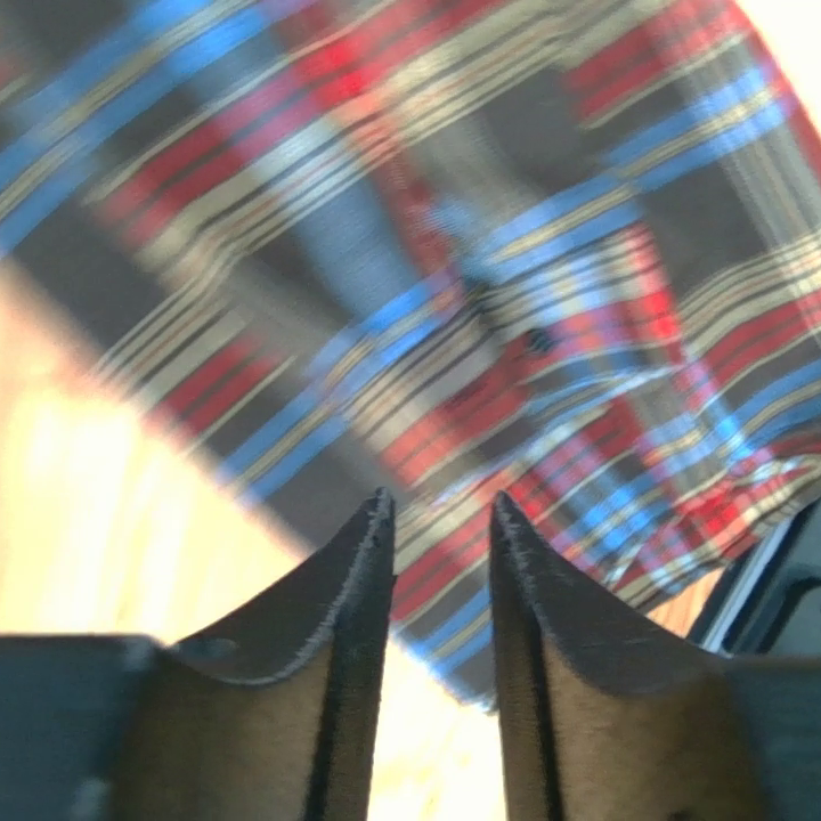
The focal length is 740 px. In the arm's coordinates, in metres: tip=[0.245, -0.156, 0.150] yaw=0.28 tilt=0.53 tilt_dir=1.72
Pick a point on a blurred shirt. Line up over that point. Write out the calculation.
Blurred shirt: at (527, 309)
Spot straight below the gripper: (416, 341)
Gap right in the image ~ 0.042 m
Gap up in the image ~ 0.012 m
Image right, in the arm's axes = (cos(yaw), sin(yaw)) = (cos(0.28), sin(0.28)) = (0.961, 0.276)
Image up, in the arm's axes = (-sin(yaw), cos(yaw)) = (-0.276, 0.961)
Move = gap right * image right + gap up * image up = 0.042 * (0.961, 0.276) + 0.012 * (-0.276, 0.961) = (0.037, 0.023) m
Target = tip + move = (0.245, -0.156) + (0.037, 0.023) = (0.282, -0.133) m
Distance to move = sqrt(0.037**2 + 0.023**2) = 0.044 m
Lined up already (within 0.02 m)? 0.044 >= 0.02, so no
